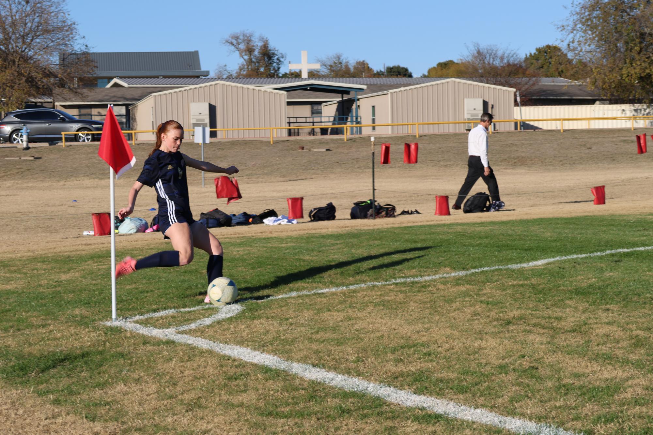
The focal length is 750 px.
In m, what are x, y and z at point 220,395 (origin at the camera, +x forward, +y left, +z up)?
(4.34, 0.61, -1.03)

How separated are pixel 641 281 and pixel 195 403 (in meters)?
4.80

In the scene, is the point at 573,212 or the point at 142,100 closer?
the point at 573,212

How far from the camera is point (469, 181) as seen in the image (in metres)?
16.3

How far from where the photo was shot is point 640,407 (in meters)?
3.90

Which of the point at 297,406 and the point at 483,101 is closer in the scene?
the point at 297,406

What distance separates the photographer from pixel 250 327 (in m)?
5.92

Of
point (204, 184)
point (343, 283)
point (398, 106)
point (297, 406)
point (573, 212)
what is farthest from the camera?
point (398, 106)

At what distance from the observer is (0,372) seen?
4871 mm

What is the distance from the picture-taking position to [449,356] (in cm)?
494

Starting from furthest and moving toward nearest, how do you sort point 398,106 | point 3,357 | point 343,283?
point 398,106, point 343,283, point 3,357

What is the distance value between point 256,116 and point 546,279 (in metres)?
37.0

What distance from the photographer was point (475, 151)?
51.5 feet

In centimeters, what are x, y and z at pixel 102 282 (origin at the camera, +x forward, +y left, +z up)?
(815, 243, -71)

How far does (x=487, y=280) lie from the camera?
7.58m

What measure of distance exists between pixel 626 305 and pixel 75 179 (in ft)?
89.3

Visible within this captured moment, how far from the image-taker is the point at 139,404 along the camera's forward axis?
13.9 ft

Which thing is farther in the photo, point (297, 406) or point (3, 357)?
point (3, 357)

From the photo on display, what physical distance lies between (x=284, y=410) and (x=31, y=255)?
25.7 feet

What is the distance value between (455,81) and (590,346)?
4217cm

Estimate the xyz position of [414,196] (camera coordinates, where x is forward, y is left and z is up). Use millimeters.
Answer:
(23078, -2711, 655)

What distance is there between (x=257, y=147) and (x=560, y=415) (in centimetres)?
3326

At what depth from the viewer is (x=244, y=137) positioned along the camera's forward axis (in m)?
41.0
